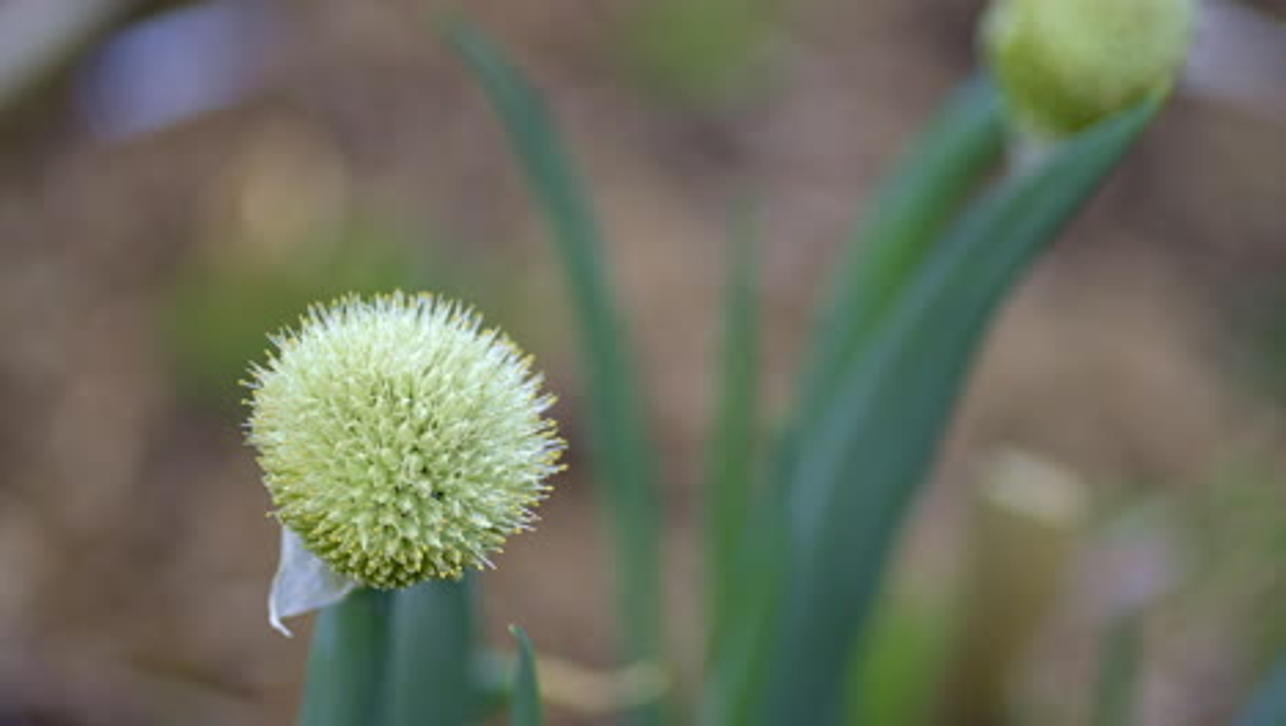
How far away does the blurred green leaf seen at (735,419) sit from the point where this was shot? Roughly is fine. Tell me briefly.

The camera is separated from the blurred green leaf seen at (735,419) by 380 mm.

